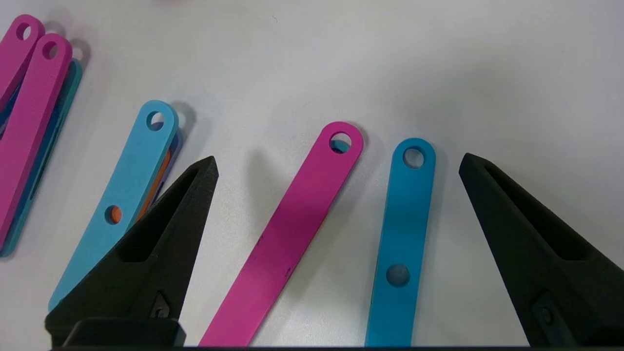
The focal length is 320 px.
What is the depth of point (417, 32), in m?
0.145
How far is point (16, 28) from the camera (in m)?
0.168
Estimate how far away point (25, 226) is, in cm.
17.3
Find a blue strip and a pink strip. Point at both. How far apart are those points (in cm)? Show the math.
Blue strip: pixel (410, 183), depth ≈ 13.5 cm
Pink strip: pixel (295, 222), depth ≈ 13.7 cm
Gap in the image plane ≈ 5.2 cm
Depth gap = 13.7 - 13.5 = 0.2 cm
Distance = sqrt(gap in the image plane^2 + depth gap^2) = sqrt(5.2^2 + 0.2^2) = 5.2 cm
